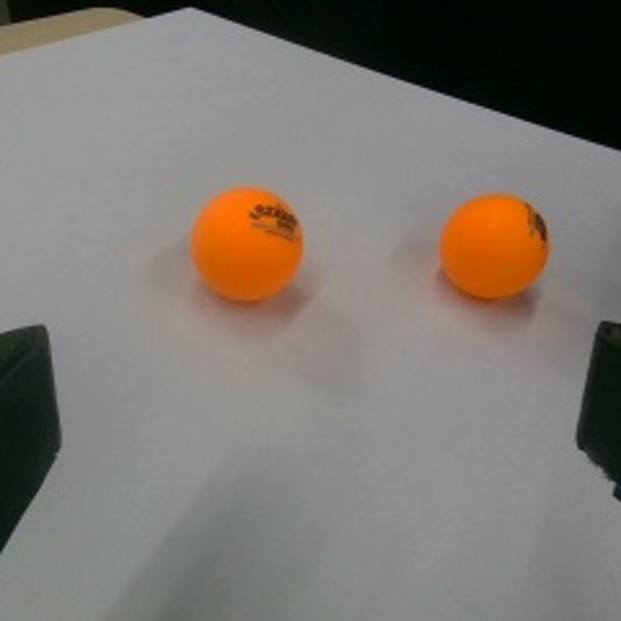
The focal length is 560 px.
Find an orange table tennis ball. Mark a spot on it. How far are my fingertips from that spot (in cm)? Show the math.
Where the fingertips would meet: at (309, 347), depth ≈ 11.4 cm
Orange table tennis ball: at (247, 231), depth ≈ 18.2 cm
Forward = object depth − fingertip depth = 18.2 − 11.4 = 6.8 cm
Right of the fingertips ≈ -1.4 cm
Down from the fingertips ≈ -3.3 cm
Straight-line distance = √(forward² + right² + down²) = √(6.8² + (-1.4)² + (-3.3)²) = 7.7 cm
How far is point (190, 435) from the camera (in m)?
0.164
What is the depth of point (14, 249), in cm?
21.7
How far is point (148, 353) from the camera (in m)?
0.186
